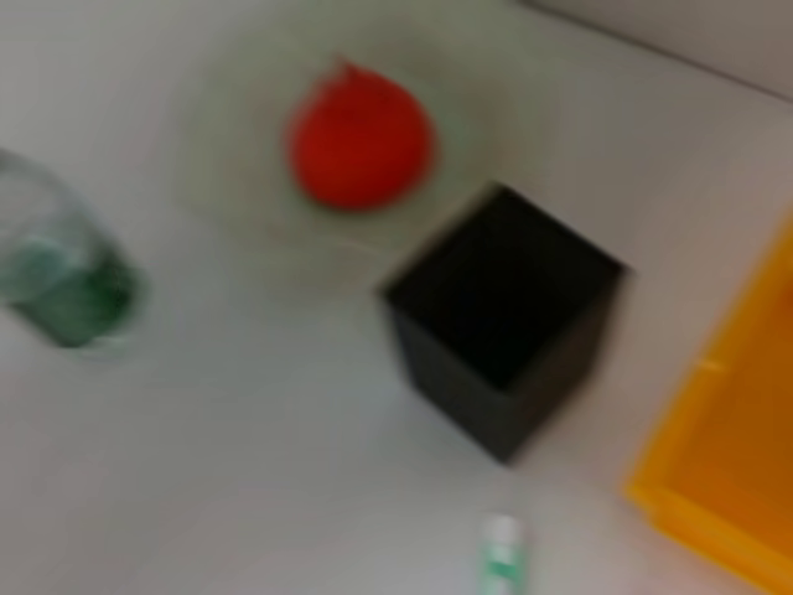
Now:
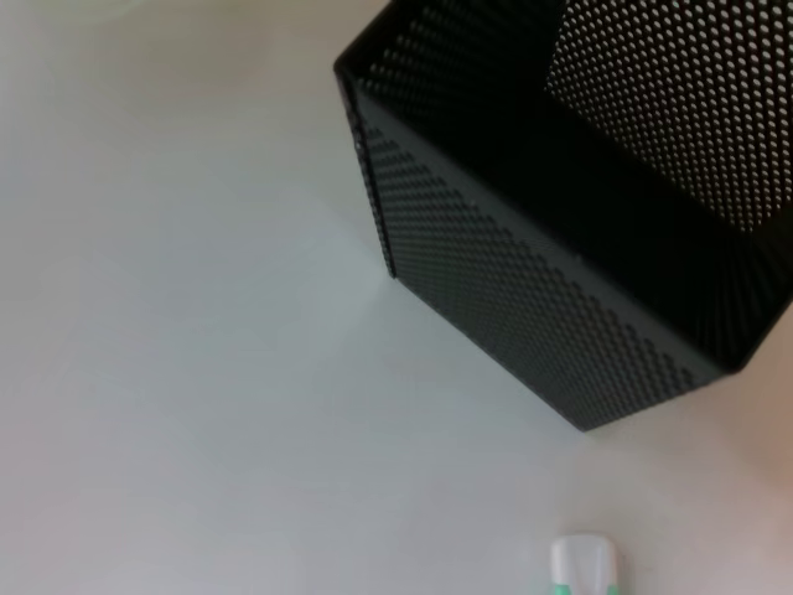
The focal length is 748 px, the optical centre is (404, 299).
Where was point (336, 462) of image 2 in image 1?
[402, 502]
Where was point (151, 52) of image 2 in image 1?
[316, 288]
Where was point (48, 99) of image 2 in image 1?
[262, 312]
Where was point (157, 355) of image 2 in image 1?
[312, 444]
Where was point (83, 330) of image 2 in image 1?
[274, 430]
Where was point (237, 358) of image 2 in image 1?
[352, 446]
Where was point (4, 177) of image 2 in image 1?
[238, 352]
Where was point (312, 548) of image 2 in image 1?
[388, 547]
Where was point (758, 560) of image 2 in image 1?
[630, 561]
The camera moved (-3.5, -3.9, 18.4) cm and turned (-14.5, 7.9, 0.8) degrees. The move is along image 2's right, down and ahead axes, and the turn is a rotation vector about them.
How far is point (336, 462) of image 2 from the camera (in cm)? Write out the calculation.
Match in image 1: (402, 502)
Lens distortion: small
Without the rotation = (402, 502) rotated by (14.5, -7.9, -0.8) degrees = (301, 309)
Disparity in y = 309 - 462 = -153 px
Pixels from centre = 309 - 299 = 10 px
Depth = (focal length * move down - pixels from centre * move ahead) / disparity = (748 * (-3.9) - 10 * 18.4) / (-153) = (-2917.2 - 184) / (-153) = -3101.2 / (-153) = 20.3 cm
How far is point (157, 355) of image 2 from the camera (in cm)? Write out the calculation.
Match in image 1: (312, 444)
Lens distortion: small
Without the rotation = (312, 444) rotated by (14.5, -7.9, -0.8) degrees = (208, 256)
Disparity in y = 256 - 355 = -99 px
Pixels from centre = 256 - 299 = -43 px
Depth = (focal length * move down - pixels from centre * move ahead) / disparity = (748 * (-3.9) - (-43) * 18.4) / (-99) = (-2917.2 - (-791.2)) / (-99) = -2126 / (-99) = 21.5 cm
